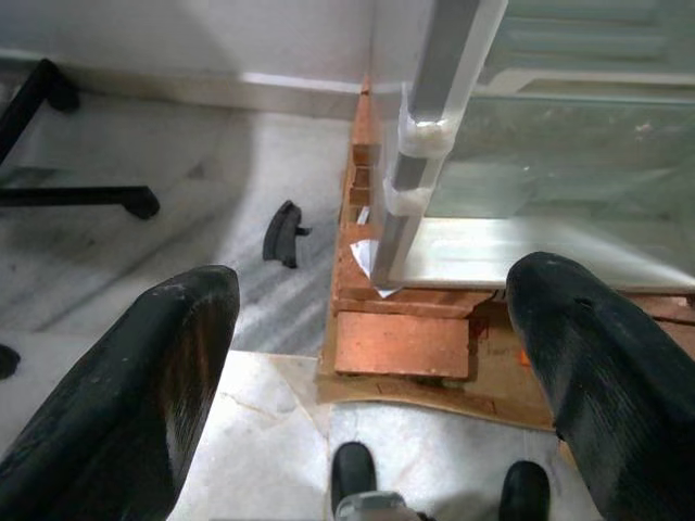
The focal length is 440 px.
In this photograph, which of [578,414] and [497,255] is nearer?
[578,414]

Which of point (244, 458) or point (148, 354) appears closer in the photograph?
point (148, 354)

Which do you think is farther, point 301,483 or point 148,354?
point 301,483

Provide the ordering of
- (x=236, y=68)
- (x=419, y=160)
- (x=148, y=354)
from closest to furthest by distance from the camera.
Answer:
(x=148, y=354) → (x=419, y=160) → (x=236, y=68)

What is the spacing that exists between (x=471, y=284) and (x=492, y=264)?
1.36 inches

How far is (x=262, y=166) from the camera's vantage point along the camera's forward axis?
857 millimetres

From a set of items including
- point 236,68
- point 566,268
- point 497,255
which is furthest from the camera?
point 236,68

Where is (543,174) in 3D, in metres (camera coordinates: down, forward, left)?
(-0.092, 0.464, -0.201)

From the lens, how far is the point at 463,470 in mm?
663

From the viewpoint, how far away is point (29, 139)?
34.27 inches

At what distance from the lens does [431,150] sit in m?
0.271

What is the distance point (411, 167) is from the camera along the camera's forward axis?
288 millimetres

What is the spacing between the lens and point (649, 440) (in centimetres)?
5.9

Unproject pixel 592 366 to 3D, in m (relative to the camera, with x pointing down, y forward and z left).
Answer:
(0.016, 0.069, -0.037)

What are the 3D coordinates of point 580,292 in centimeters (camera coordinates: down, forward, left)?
(0.5, 7.6, -3.9)

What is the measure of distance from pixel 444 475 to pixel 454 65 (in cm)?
61.6

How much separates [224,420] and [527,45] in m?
0.632

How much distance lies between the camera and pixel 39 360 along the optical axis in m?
0.723

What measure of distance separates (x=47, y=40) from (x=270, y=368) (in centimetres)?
72.5

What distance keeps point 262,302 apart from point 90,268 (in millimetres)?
330

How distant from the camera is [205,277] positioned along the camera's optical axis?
3.35 inches

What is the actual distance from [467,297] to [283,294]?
322mm

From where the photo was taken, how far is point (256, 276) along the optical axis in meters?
0.779
